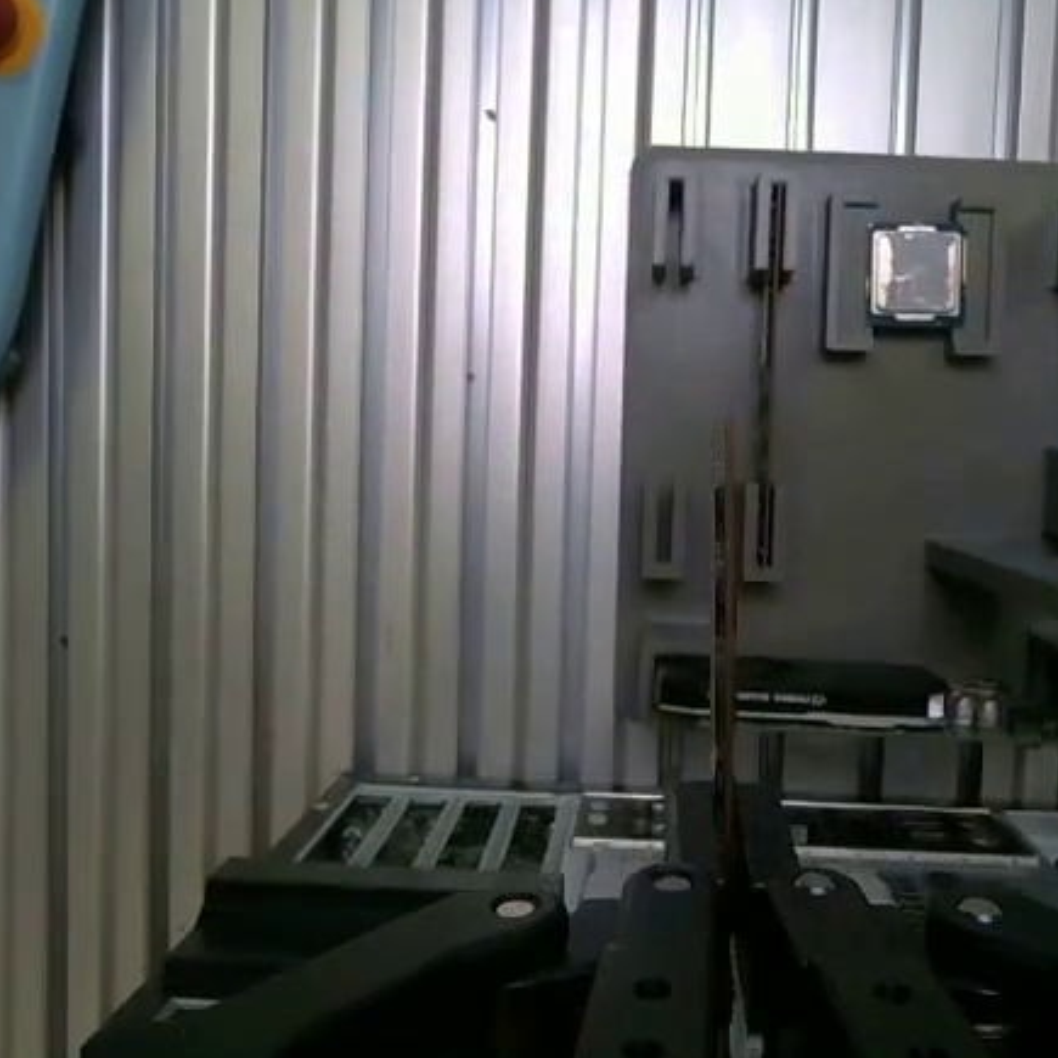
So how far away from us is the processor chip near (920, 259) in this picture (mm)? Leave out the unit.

344

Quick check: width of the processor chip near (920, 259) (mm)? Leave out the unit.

33

